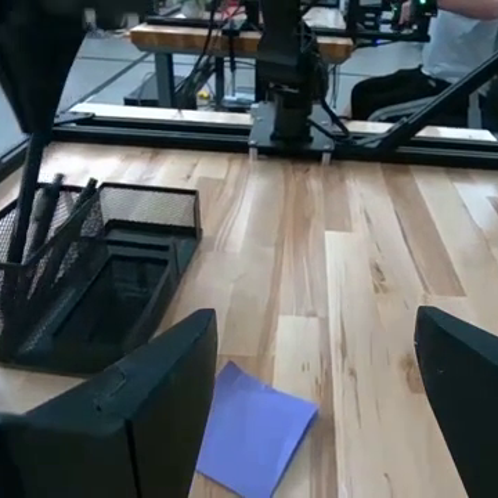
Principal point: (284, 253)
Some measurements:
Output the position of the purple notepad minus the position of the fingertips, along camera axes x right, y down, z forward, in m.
(-0.026, 0.097, 0.202)
